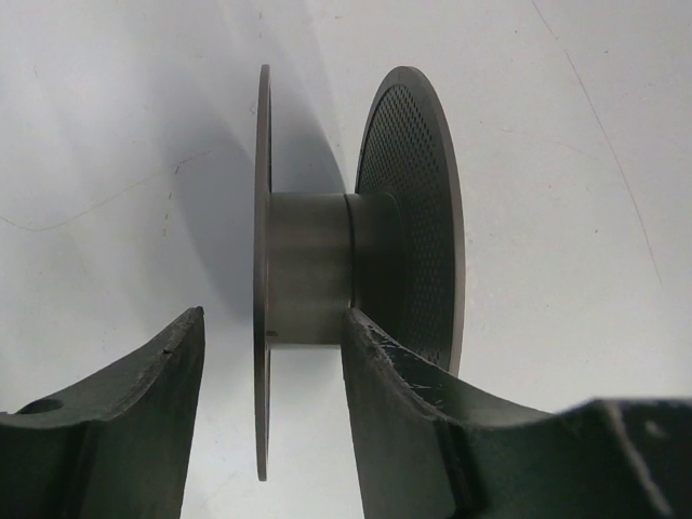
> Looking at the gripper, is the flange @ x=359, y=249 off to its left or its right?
Right
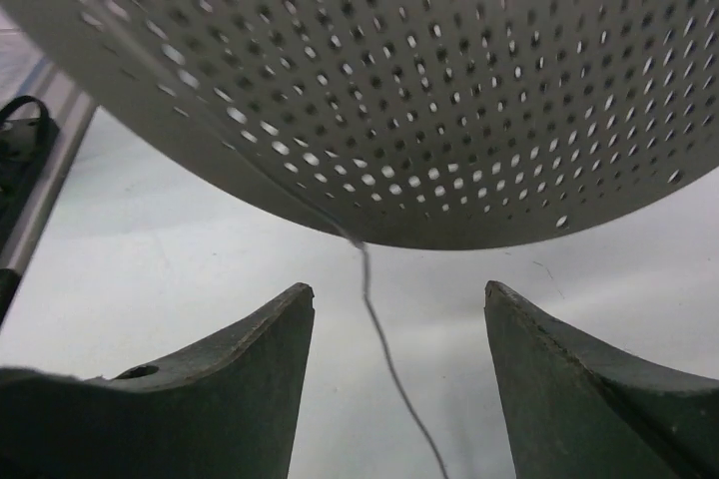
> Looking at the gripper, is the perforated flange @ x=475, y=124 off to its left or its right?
Right
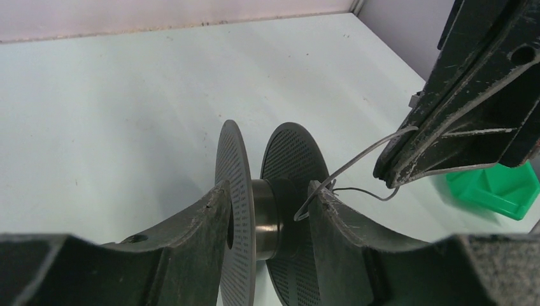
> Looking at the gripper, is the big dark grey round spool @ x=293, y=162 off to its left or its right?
Right
